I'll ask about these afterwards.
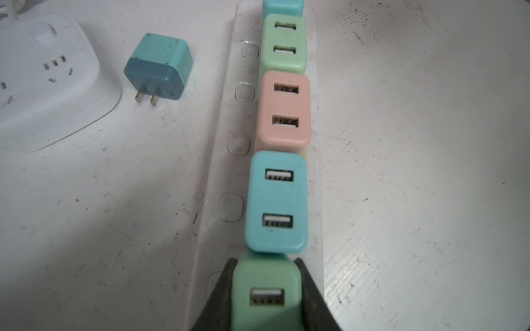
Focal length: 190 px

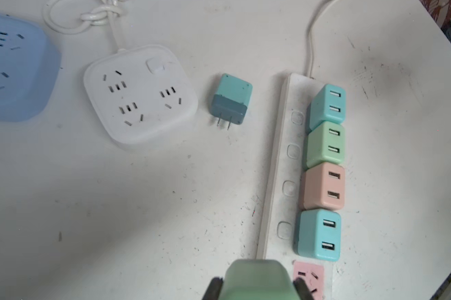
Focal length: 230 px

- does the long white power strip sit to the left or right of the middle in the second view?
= right
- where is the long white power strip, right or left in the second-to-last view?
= left
